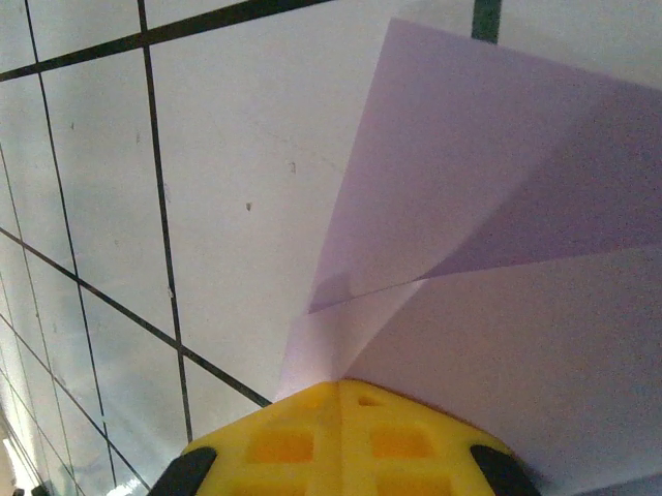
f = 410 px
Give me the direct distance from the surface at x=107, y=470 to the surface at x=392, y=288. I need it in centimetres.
About 26.7 centimetres.
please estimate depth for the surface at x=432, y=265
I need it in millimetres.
71 millimetres from the camera.
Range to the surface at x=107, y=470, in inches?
It's about 10.0 inches away.
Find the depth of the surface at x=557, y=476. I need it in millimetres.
Estimated at 65 millimetres.
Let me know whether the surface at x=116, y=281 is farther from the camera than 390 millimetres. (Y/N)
N
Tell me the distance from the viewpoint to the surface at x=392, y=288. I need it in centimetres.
Approximately 7.8 centimetres.
